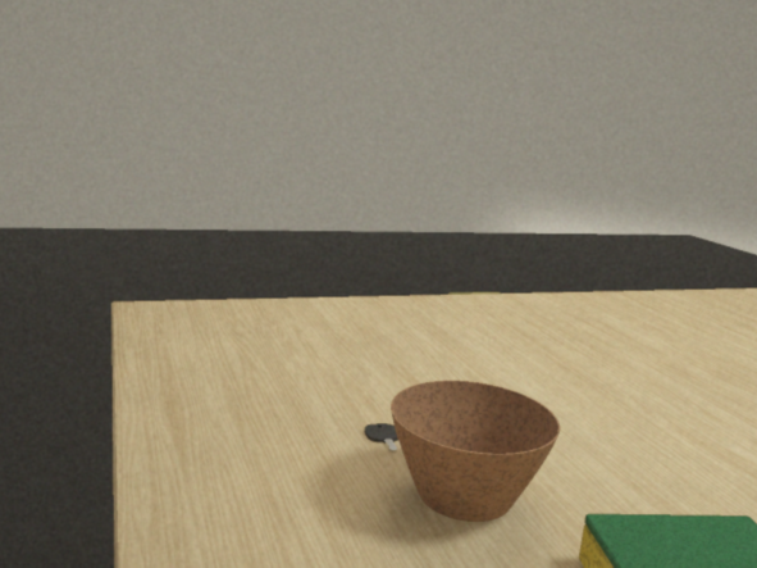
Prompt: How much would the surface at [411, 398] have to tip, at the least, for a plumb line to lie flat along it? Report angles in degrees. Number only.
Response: 16

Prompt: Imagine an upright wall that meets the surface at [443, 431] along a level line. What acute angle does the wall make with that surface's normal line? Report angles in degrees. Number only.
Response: 67

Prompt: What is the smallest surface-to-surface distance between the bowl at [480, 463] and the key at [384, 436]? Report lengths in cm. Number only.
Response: 3.4

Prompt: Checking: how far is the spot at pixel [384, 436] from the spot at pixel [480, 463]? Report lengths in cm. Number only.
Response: 14.9

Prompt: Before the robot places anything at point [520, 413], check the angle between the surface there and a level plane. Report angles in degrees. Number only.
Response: 71

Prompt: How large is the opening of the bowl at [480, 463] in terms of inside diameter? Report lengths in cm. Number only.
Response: 11.3

